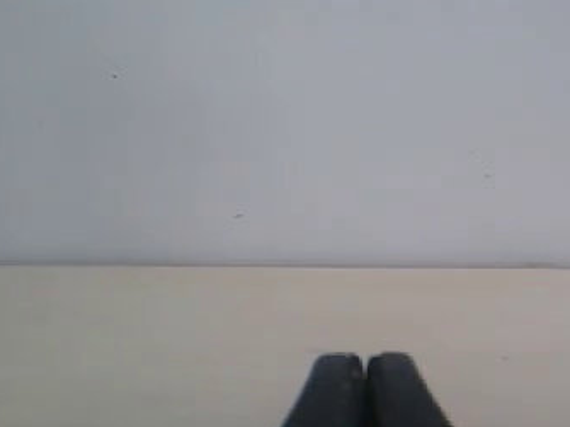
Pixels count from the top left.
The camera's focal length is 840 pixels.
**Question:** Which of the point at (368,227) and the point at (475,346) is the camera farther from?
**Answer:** The point at (368,227).

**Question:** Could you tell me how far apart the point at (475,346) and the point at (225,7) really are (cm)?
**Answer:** 29.5 centimeters.

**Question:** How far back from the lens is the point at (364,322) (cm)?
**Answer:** 58.1 centimeters.

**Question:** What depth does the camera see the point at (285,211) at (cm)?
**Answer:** 66.6 centimeters.

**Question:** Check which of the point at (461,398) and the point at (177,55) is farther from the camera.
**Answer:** The point at (177,55).

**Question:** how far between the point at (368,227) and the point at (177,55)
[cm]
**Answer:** 19.7 centimeters.

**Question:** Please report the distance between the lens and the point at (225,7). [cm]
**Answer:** 60.4 centimeters.

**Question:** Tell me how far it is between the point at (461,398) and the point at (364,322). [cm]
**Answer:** 10.6 centimeters.

